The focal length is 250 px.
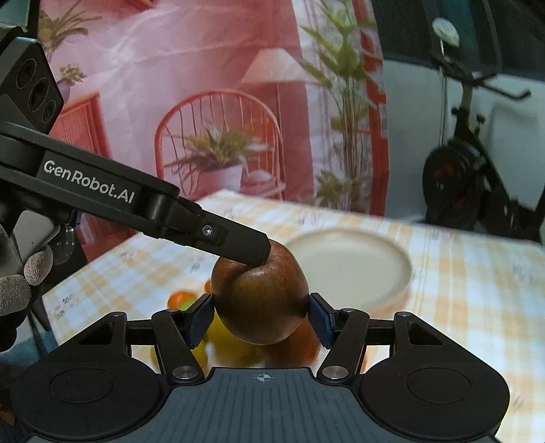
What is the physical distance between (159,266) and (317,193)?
0.680m

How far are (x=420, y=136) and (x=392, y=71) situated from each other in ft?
1.409

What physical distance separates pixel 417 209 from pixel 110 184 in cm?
176.5

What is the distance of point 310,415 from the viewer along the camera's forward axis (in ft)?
0.141

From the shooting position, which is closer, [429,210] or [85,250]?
[85,250]

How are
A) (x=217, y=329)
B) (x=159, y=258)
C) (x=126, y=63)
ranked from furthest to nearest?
(x=126, y=63)
(x=159, y=258)
(x=217, y=329)

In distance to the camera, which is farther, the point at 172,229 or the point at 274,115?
the point at 274,115

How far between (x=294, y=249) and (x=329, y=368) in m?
0.336

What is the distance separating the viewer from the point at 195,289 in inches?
14.40

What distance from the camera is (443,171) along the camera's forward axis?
1071mm

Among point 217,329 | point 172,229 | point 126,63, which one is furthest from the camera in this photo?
point 126,63

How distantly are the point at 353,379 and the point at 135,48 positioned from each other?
33.20 inches

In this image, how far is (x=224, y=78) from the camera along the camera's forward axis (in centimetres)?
65.3

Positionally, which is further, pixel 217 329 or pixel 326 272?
pixel 326 272

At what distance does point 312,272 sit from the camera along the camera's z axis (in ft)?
1.171

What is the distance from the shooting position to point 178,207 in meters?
0.085

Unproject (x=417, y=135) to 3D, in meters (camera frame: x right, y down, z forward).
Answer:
(0.950, -0.624, 1.238)

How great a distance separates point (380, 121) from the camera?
881 mm

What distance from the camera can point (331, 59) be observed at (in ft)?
2.351

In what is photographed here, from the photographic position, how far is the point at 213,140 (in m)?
0.731

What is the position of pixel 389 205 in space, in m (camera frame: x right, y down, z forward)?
(0.807, -0.207, 1.443)

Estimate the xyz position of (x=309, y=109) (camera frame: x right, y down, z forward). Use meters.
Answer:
(0.168, -0.441, 0.782)

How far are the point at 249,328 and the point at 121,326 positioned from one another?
0.217ft
